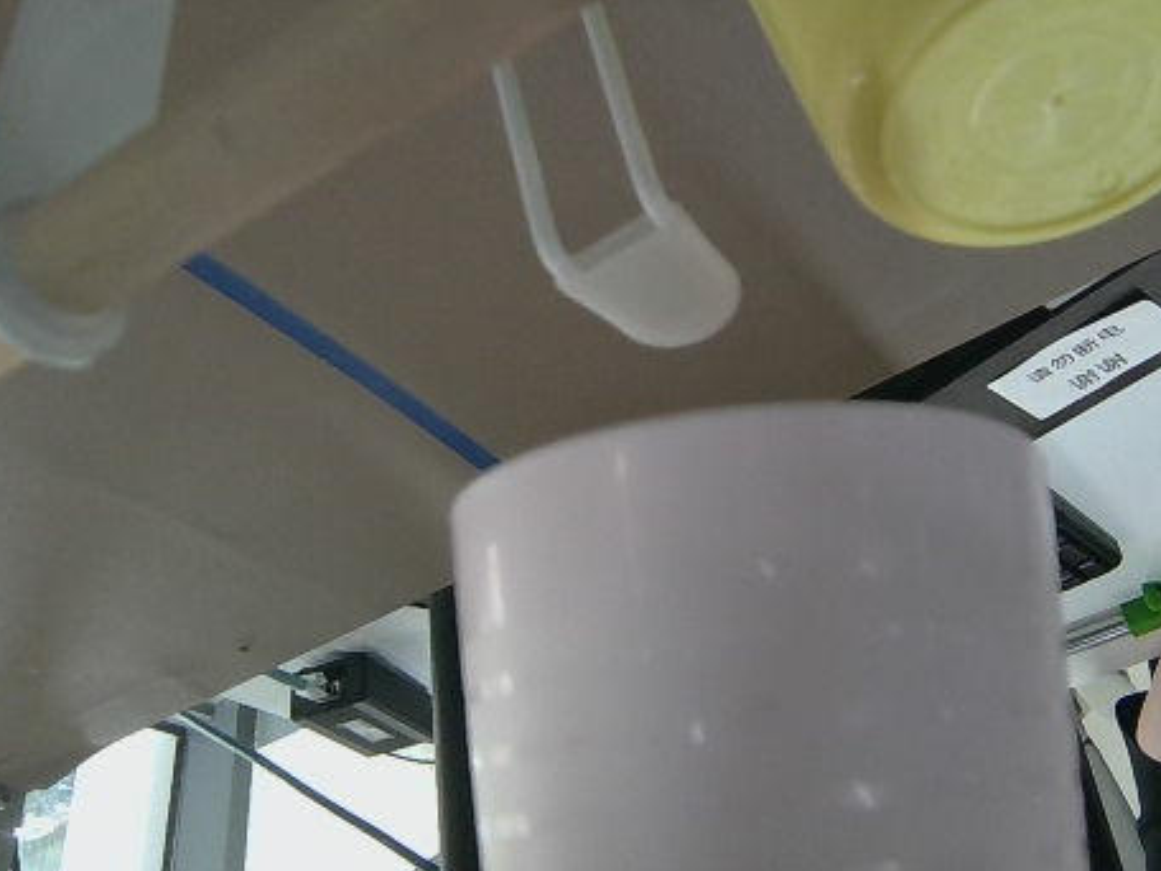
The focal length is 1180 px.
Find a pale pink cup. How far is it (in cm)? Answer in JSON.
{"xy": [757, 701], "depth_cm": 9.3}
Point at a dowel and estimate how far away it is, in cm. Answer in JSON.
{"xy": [454, 11], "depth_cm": 10.5}
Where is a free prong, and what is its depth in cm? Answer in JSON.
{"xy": [627, 268], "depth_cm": 15.9}
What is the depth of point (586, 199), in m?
0.365
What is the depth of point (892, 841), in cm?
9.3
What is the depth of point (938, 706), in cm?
9.7
